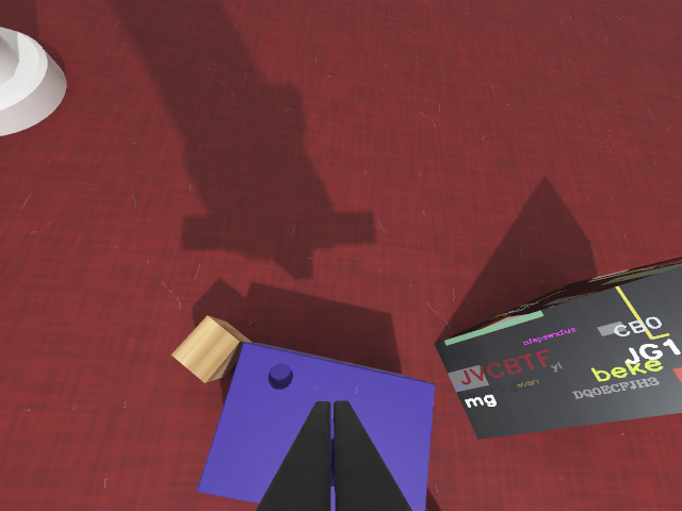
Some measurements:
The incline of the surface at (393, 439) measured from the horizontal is 0 deg.
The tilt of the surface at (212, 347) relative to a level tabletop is 0 deg.
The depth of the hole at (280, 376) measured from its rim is 0.005 meters.
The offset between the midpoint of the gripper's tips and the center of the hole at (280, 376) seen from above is 0.022 meters.
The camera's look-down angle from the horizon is 70 deg.
